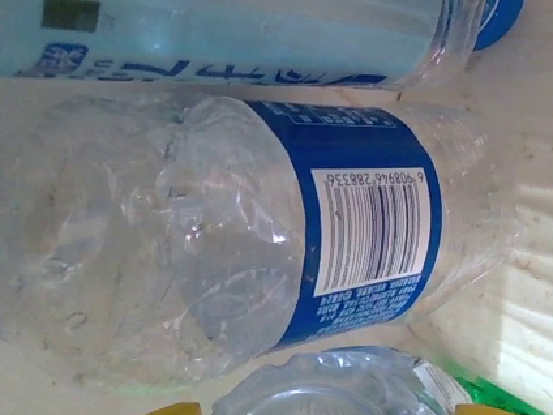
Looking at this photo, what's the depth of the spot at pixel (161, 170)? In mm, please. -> Approximately 81 mm
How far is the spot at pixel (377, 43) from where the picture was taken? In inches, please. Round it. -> Approximately 4 in
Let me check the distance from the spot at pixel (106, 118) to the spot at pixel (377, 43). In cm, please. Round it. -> Approximately 5 cm
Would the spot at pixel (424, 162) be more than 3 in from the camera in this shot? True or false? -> True
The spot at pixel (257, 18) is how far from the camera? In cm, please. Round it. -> Approximately 8 cm
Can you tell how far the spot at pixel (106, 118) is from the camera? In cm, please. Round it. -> Approximately 8 cm
